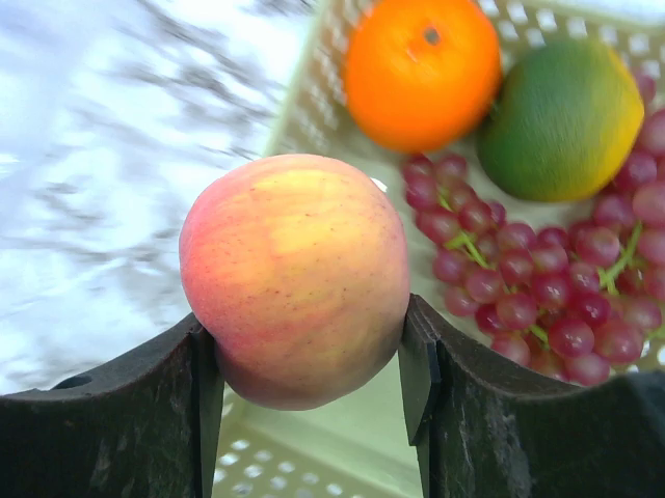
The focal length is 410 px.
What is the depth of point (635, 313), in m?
0.186
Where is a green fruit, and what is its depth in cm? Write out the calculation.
Location: (561, 119)
Edges: (500, 92), (629, 152)
Size in pixels = sqrt((629 - 500)**2 + (152 - 92)**2) = 142 px
True size ~ 6.0 cm
Depth = focal length * true size / size in pixels = 410 * 6.0 / 142 = 17.3 cm
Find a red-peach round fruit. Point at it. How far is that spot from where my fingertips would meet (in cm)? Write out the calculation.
Where the fingertips would meet: at (315, 301), depth ~ 14.9 cm
Red-peach round fruit: at (296, 275), depth ~ 9.6 cm
Forward = object depth - fingertip depth = 9.6 - 14.9 = -5.3 cm
Right of the fingertips ~ -0.2 cm
Down from the fingertips ~ -1.3 cm
Total distance = sqrt(forward**2 + right**2 + down**2) = sqrt((-5.3)**2 + (-0.2)**2 + (-1.3)**2) = 5.5 cm
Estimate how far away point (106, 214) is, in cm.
27.6
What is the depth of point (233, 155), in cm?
26.3
